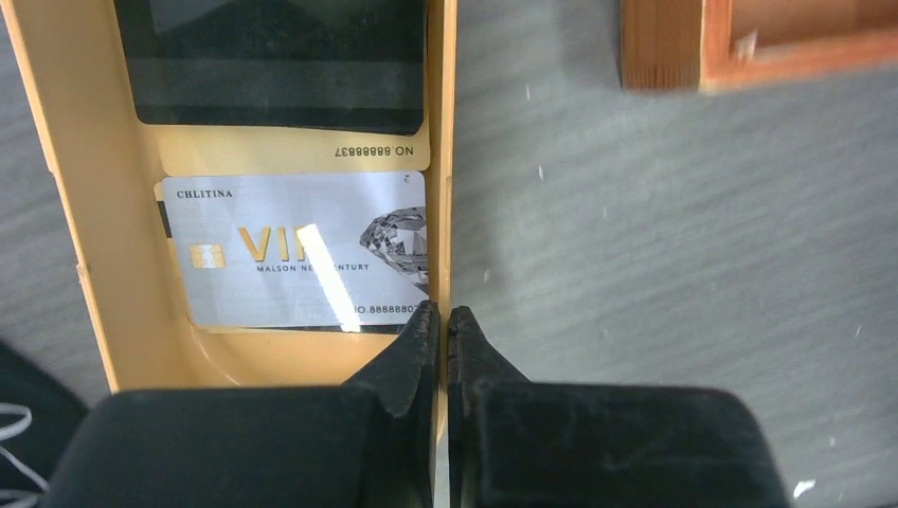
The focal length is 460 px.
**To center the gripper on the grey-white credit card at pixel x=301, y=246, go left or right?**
From what I can see, left.

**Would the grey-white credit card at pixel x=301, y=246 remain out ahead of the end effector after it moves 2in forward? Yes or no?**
no

